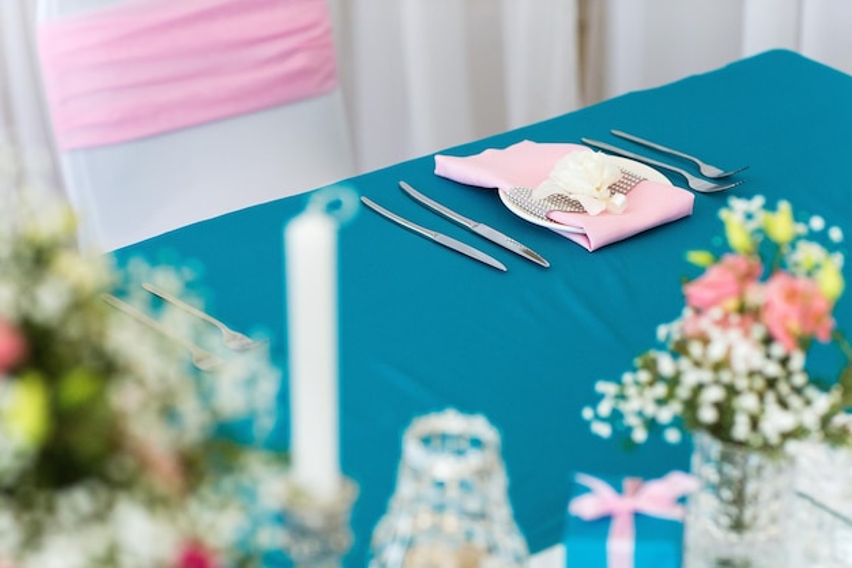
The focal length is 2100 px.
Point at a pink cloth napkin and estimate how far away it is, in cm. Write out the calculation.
Position in the image: (539, 168)
Endpoints: (438, 154), (689, 214)
Size in the image = √((689 - 438)² + (214 - 154)²) = 258 px
True size ≈ 28.1 cm
Depth = focal length · true size / size in the image = 2100 · 28.1 / 258 = 228.7 cm
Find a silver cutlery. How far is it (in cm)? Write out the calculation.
Position in the image: (653, 162)
Endpoints: (581, 139), (734, 187)
Size in the image = √((734 - 581)² + (187 - 139)²) = 160 px
True size ≈ 17.5 cm
Depth = focal length · true size / size in the image = 2100 · 17.5 / 160 = 229.7 cm
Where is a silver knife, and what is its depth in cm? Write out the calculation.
Position in the image: (477, 226)
Endpoints: (399, 185), (549, 264)
Size in the image = √((549 - 399)² + (264 - 185)²) = 170 px
True size ≈ 17.7 cm
Depth = focal length · true size / size in the image = 2100 · 17.7 / 170 = 218.6 cm
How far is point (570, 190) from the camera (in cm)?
223.9
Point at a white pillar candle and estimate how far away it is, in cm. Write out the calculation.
Position in the image: (312, 350)
Endpoints: (309, 209), (315, 497)
Size in the image = √((315 - 309)² + (497 - 209)²) = 288 px
True size ≈ 19.0 cm
Depth = focal length · true size / size in the image = 2100 · 19.0 / 288 = 138.5 cm
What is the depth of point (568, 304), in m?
2.093
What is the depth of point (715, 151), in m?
2.414
